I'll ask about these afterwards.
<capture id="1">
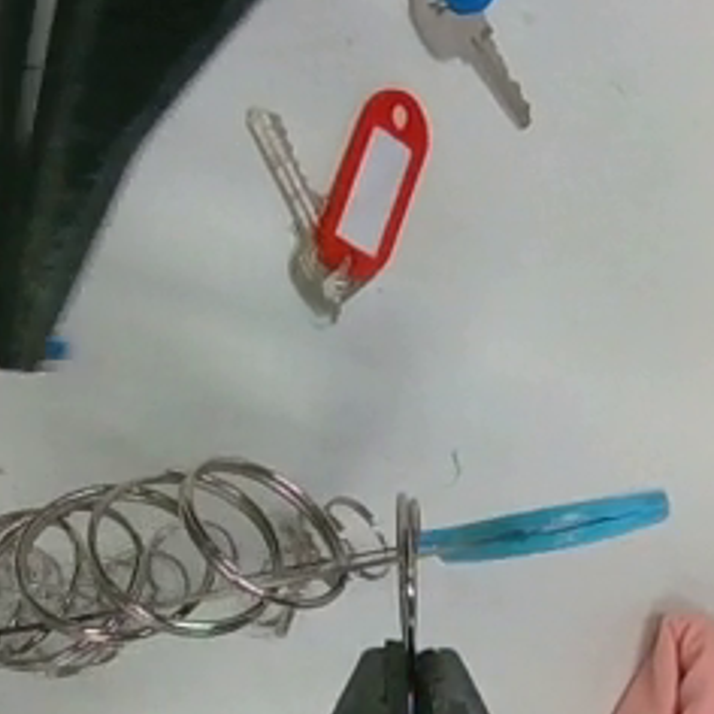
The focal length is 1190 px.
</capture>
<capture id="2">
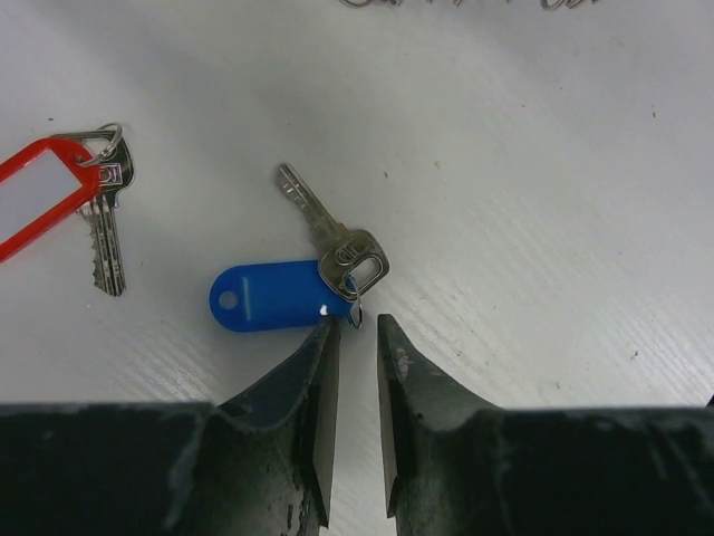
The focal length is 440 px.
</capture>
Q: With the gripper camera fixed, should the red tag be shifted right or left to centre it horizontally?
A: right
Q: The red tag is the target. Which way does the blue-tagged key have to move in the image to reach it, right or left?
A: left
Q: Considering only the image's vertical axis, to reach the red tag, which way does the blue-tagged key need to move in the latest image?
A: up
